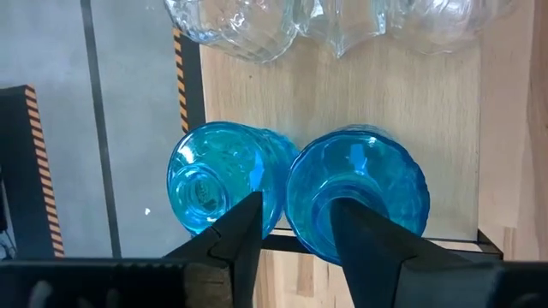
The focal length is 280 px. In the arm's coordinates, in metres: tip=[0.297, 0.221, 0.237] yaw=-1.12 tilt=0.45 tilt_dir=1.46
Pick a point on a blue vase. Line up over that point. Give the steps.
Blue vase: at (318, 184)
Spot straight below the gripper: (301, 204)
Error right in the image ≈ 0.006 m
Error up in the image ≈ 0.008 m
Image right, in the arm's axes = (cos(yaw), sin(yaw)) = (cos(-1.12), sin(-1.12)) = (0.436, -0.900)
Image up, in the arm's axes = (-sin(yaw), cos(yaw)) = (0.900, 0.436)
Move = error right × image right + error up × image up = 0.006 × (0.436, -0.900) + 0.008 × (0.900, 0.436) = (0.010, -0.002) m
Target = tip + move = (0.297, 0.221) + (0.010, -0.002) = (0.307, 0.219) m
Length of the move = √(0.010² + (-0.002)²) = 0.010 m
Lined up before moving (within 0.02 m)? 0.010 < 0.02, so yes
